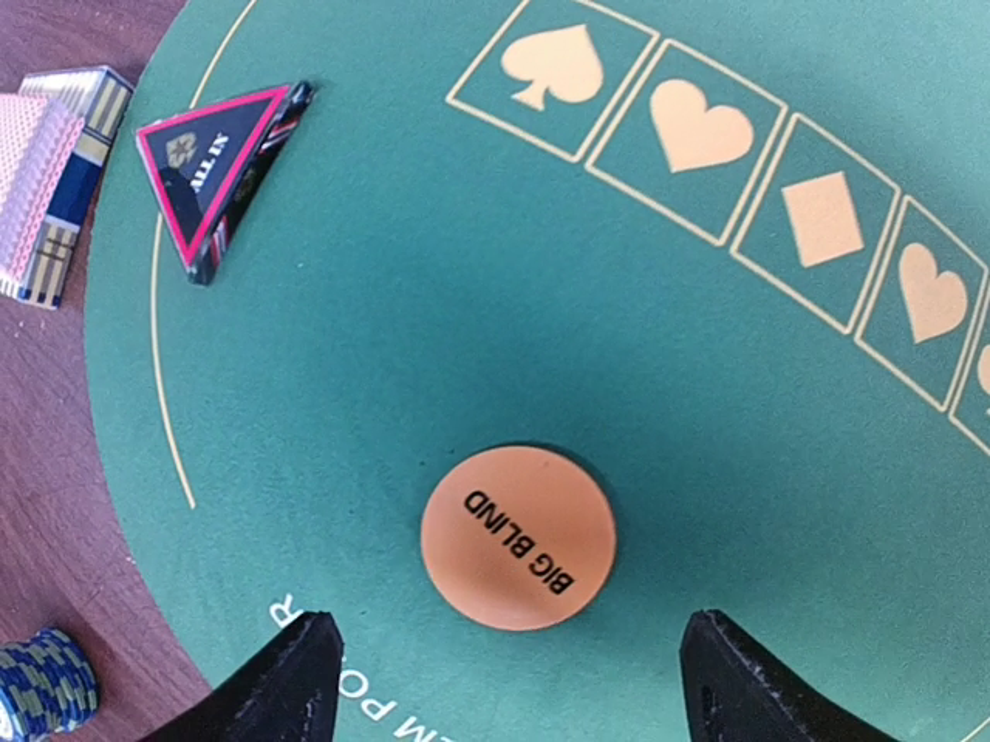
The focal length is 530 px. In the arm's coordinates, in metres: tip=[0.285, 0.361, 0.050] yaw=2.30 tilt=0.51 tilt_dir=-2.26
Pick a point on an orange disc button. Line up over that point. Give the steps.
Orange disc button: pixel (518, 538)
Spot straight below the gripper: (522, 590)
Offset right in the picture ≈ -0.001 m
Offset up in the picture ≈ 0.014 m
Picture right, in the arm's axes = (cos(yaw), sin(yaw)) = (cos(2.30), sin(2.30)) = (-0.666, 0.746)
Picture up, in the arm's axes = (-sin(yaw), cos(yaw)) = (-0.746, -0.666)
Move = offset right × picture right + offset up × picture up = -0.001 × (-0.666, 0.746) + 0.014 × (-0.746, -0.666) = (-0.010, -0.010) m
Goal = tip + move = (0.285, 0.361) + (-0.010, -0.010) = (0.275, 0.351) m
Length of the move = √((-0.010)² + (-0.010)²) = 0.014 m
Lined up already (within 0.02 m)? 0.014 < 0.02, so yes
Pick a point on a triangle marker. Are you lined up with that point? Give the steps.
Triangle marker: pixel (215, 163)
Spot straight below the gripper: (522, 590)
Offset right in the picture ≈ -0.087 m
Offset up in the picture ≈ 0.119 m
Picture right, in the arm's axes = (cos(yaw), sin(yaw)) = (cos(2.30), sin(2.30)) = (-0.666, 0.746)
Picture up, in the arm's axes = (-sin(yaw), cos(yaw)) = (-0.746, -0.666)
Move = offset right × picture right + offset up × picture up = -0.087 × (-0.666, 0.746) + 0.119 × (-0.746, -0.666) = (-0.031, -0.144) m
Goal = tip + move = (0.285, 0.361) + (-0.031, -0.144) = (0.254, 0.217) m
Length of the move = √((-0.031)² + (-0.144)²) = 0.147 m
Lined up (within 0.02 m)? 0.147 ≥ 0.02, so no
